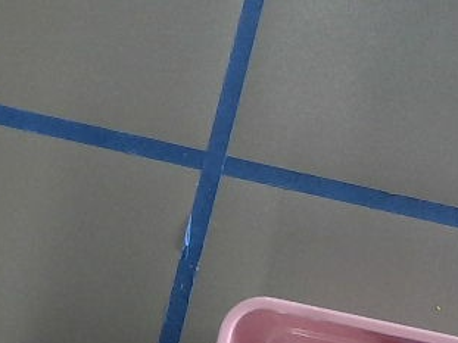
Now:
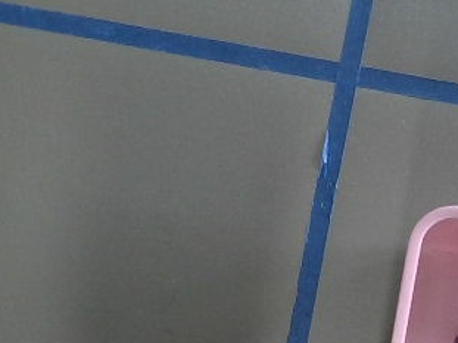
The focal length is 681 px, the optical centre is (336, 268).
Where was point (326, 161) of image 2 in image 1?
[188, 244]
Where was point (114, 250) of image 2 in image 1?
out of view
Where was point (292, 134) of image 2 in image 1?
[156, 217]
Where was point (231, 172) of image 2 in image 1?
[94, 251]
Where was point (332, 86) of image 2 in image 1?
[198, 173]
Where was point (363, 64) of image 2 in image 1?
[228, 153]
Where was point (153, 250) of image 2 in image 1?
[11, 325]
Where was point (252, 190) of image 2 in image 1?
[114, 269]
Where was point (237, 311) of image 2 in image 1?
out of view
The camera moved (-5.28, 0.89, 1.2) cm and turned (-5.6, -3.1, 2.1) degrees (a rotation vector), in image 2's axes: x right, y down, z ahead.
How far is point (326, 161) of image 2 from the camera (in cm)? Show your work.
Match in image 1: (188, 244)
Lens distortion: small
Without the rotation = (188, 244) rotated by (5.6, 3.1, -2.1) degrees = (223, 182)
Disparity in x = 223 − 326 = -103 px
Pixels from centre = 223 − 336 = -113 px
Depth = (focal length × move right − pixels from centre × move ahead) ÷ disparity = (681 × (-5.28) − (-113) × 1.2) ÷ (-103) = (-3595.68 − (-135.6)) ÷ (-103) = -3460.08 ÷ (-103) = 33.6 cm
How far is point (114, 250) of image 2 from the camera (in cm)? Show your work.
Match in image 1: out of view, so can't triangulate
Depth by eye ≈ 33.8 cm
